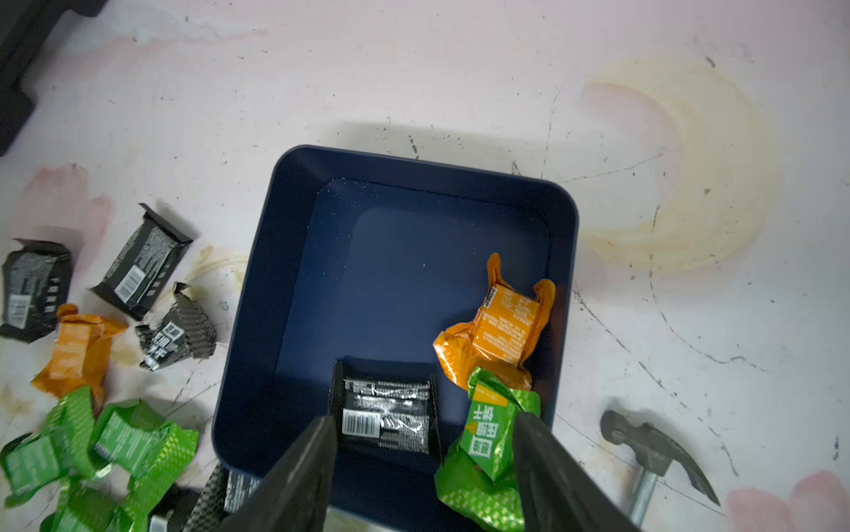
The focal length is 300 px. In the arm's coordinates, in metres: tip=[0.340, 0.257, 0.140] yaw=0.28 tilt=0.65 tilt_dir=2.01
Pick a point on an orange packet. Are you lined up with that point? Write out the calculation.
Orange packet: at (494, 342)
Going straight down, the gripper lands at: (442, 372)
Gap right in the image: about 0.035 m
Gap up in the image: about 0.019 m
Image right, in the arm's axes = (cos(yaw), sin(yaw)) = (cos(0.28), sin(0.28)) = (0.961, 0.276)
Image up, in the arm's axes = (-sin(yaw), cos(yaw)) = (-0.276, 0.961)
Move = gap right * image right + gap up * image up = 0.035 * (0.961, 0.276) + 0.019 * (-0.276, 0.961) = (0.028, 0.028) m
Goal = tip + move = (0.340, 0.257) + (0.028, 0.028) = (0.368, 0.285) m
Distance to move = sqrt(0.028^2 + 0.028^2) = 0.040 m
Lined up (within 0.02 m)? 0.040 >= 0.02, so no
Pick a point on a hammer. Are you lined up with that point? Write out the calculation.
Hammer: at (653, 446)
Going straight down, the gripper lands at: (442, 372)
Gap right in the image: about 0.128 m
Gap up in the image: about -0.037 m
Image right, in the arm's axes = (cos(yaw), sin(yaw)) = (cos(0.28), sin(0.28)) = (0.961, 0.276)
Image up, in the arm's axes = (-sin(yaw), cos(yaw)) = (-0.276, 0.961)
Move = gap right * image right + gap up * image up = 0.128 * (0.961, 0.276) + (-0.037) * (-0.276, 0.961) = (0.133, 0.000) m
Goal = tip + move = (0.340, 0.257) + (0.133, 0.000) = (0.473, 0.257) m
Distance to move = sqrt(0.133^2 + 0.000^2) = 0.133 m
Lined up (within 0.02 m)? 0.133 >= 0.02, so no
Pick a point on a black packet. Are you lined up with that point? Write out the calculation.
Black packet: at (140, 272)
Going straight down, the gripper lands at: (442, 372)
Gap right in the image: about -0.246 m
Gap up in the image: about 0.067 m
Image right, in the arm's axes = (cos(yaw), sin(yaw)) = (cos(0.28), sin(0.28)) = (0.961, 0.276)
Image up, in the arm's axes = (-sin(yaw), cos(yaw)) = (-0.276, 0.961)
Move = gap right * image right + gap up * image up = -0.246 * (0.961, 0.276) + 0.067 * (-0.276, 0.961) = (-0.255, -0.004) m
Goal = tip + move = (0.340, 0.257) + (-0.255, -0.004) = (0.085, 0.253) m
Distance to move = sqrt((-0.255)^2 + (-0.004)^2) = 0.255 m
Lined up (within 0.02 m)? 0.255 >= 0.02, so no
